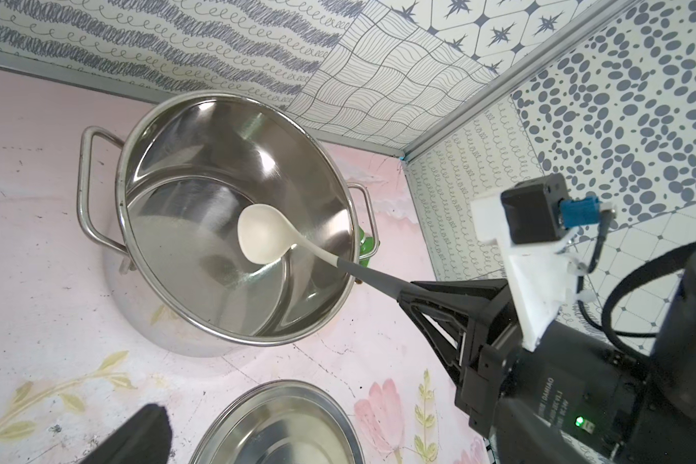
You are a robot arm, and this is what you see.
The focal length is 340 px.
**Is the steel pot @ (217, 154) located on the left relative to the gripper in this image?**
Yes.

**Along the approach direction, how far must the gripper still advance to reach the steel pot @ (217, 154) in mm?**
401

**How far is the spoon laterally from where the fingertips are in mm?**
left by 82

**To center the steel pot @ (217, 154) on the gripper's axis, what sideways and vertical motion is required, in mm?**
left by 156 / down by 40

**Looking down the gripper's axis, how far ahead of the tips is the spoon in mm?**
330

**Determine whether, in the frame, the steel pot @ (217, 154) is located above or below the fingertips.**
Above.

